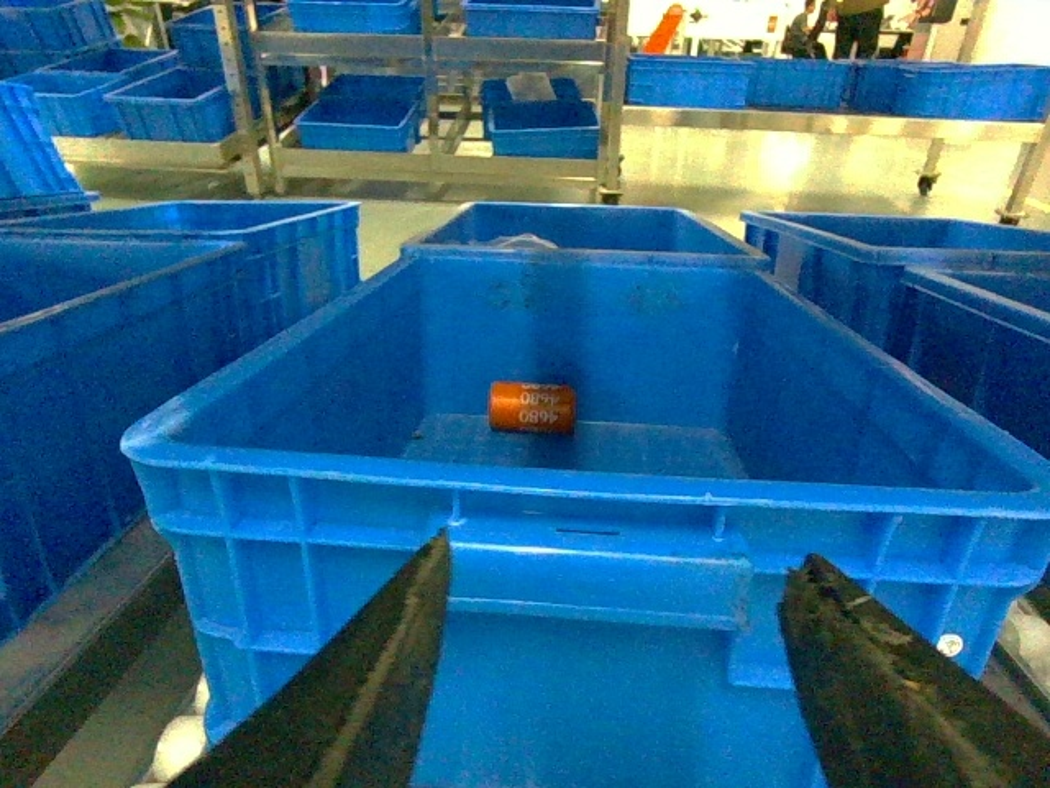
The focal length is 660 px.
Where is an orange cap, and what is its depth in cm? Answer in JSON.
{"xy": [534, 406], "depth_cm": 60.2}
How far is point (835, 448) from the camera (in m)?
0.382
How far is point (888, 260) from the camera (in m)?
0.627
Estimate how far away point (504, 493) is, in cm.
20.5
